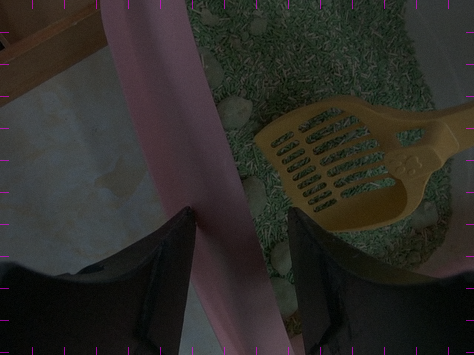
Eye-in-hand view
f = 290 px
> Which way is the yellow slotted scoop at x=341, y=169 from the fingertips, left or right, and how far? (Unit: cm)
Right: 8.0 centimetres
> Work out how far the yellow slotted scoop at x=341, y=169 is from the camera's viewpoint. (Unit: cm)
23.4 centimetres
